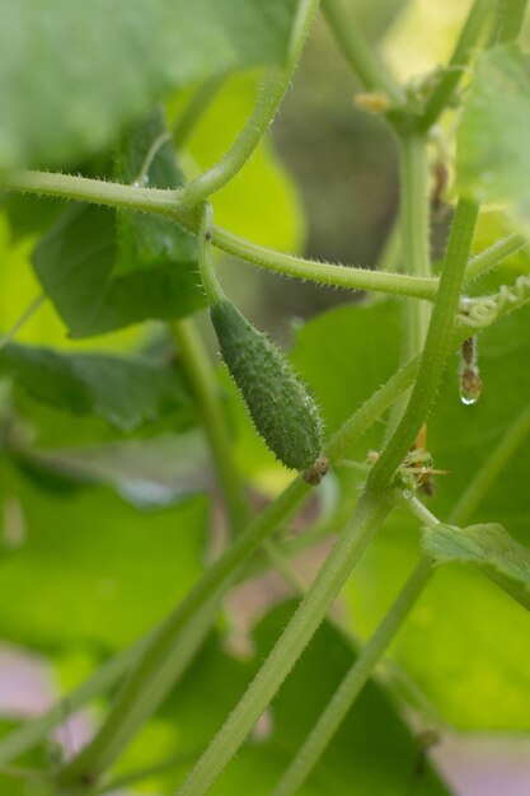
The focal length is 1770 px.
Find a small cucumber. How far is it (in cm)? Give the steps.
Position in the image: (268, 389)
Edge pixels: (219, 301), (312, 464)
Size in pixels = sqrt((312 - 219)^2 + (464 - 301)^2) = 188 px
Real size: about 4.9 cm
Depth = focal length * real size / size in pixels = 1770 * 4.9 / 188 = 46.1 cm
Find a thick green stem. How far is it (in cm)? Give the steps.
Position in the image: (413, 249)
Edge pixels: (388, 438), (416, 132)
Size in pixels = sqrt((416 - 388)^2 + (438 - 132)^2) = 307 px
Real size: about 9.9 cm
Depth = focal length * real size / size in pixels = 1770 * 9.9 / 307 = 57.1 cm
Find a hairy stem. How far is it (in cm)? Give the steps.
Position in the image: (432, 347)
Edge pixels: (384, 490), (475, 205)
Size in pixels = sqrt((475 - 384)^2 + (490 - 205)^2) = 299 px
Real size: about 7.9 cm
Depth = focal length * real size / size in pixels = 1770 * 7.9 / 299 = 46.8 cm
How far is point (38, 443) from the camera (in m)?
0.805
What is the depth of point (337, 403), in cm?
64.9
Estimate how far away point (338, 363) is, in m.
0.642
